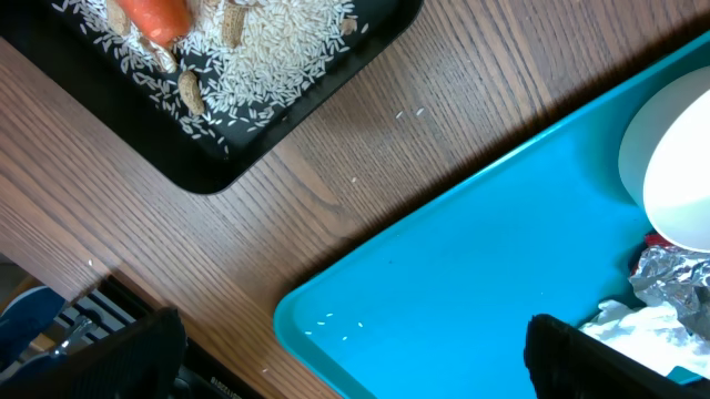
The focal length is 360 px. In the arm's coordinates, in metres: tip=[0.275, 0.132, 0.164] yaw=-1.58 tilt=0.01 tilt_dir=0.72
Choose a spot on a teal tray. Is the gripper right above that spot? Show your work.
Teal tray: pixel (516, 249)
Where the gripper would land: (357, 140)
Offset right in the image ≈ 0.127 m
Offset up in the image ≈ -0.087 m
Image right, in the arm's axes = (cos(yaw), sin(yaw)) = (cos(-1.58), sin(-1.58)) = (-0.009, -1.000)
Image up, in the arm's axes = (-sin(yaw), cos(yaw)) = (1.000, -0.009)
Move = offset right · image right + offset up · image up = 0.127 · (-0.009, -1.000) + (-0.087) · (1.000, -0.009) = (-0.088, -0.126) m
Goal = tip + move = (0.275, 0.132) + (-0.088, -0.126) = (0.187, 0.006) m
Distance to move = √((-0.088)² + (-0.126)²) = 0.154 m
Lined up (within 0.02 m)? 0.154 ≥ 0.02, so no
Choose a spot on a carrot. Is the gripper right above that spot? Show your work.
Carrot: pixel (159, 17)
Where the gripper would land: (357, 140)
Offset right in the image ≈ -0.104 m
Offset up in the image ≈ 0.076 m
Image right, in the arm's axes = (cos(yaw), sin(yaw)) = (cos(-1.58), sin(-1.58)) = (-0.009, -1.000)
Image up, in the arm's axes = (-sin(yaw), cos(yaw)) = (1.000, -0.009)
Move = offset right · image right + offset up · image up = -0.104 · (-0.009, -1.000) + 0.076 · (1.000, -0.009) = (0.077, 0.103) m
Goal = tip + move = (0.275, 0.132) + (0.077, 0.103) = (0.352, 0.235) m
Distance to move = √(0.077² + 0.103²) = 0.129 m
Lined up (within 0.02 m)? 0.129 ≥ 0.02, so no
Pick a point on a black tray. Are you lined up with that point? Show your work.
Black tray: pixel (40, 29)
Where the gripper would land: (357, 140)
Offset right in the image ≈ -0.194 m
Offset up in the image ≈ 0.070 m
Image right, in the arm's axes = (cos(yaw), sin(yaw)) = (cos(-1.58), sin(-1.58)) = (-0.009, -1.000)
Image up, in the arm's axes = (-sin(yaw), cos(yaw)) = (1.000, -0.009)
Move = offset right · image right + offset up · image up = -0.194 · (-0.009, -1.000) + 0.070 · (1.000, -0.009) = (0.072, 0.193) m
Goal = tip + move = (0.275, 0.132) + (0.072, 0.193) = (0.347, 0.325) m
Distance to move = √(0.072² + 0.193²) = 0.206 m
Lined up (within 0.02 m)? 0.206 ≥ 0.02, so no
